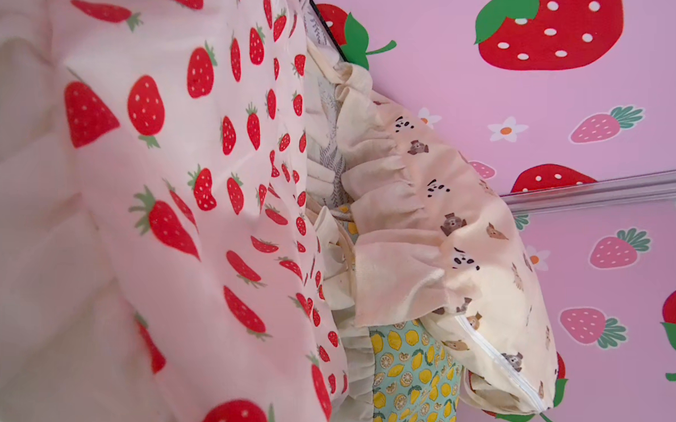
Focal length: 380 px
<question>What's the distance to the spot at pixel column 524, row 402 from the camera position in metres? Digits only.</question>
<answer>0.533</answer>
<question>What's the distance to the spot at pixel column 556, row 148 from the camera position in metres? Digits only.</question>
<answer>0.773</answer>
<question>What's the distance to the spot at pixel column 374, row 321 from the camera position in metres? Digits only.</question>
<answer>0.393</answer>
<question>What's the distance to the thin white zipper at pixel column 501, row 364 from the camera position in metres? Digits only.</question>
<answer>0.475</answer>
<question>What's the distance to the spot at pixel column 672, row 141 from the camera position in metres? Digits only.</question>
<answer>0.715</answer>
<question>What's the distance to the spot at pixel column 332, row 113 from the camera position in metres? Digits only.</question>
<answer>0.571</answer>
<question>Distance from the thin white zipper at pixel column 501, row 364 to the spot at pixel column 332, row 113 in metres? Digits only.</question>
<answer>0.380</answer>
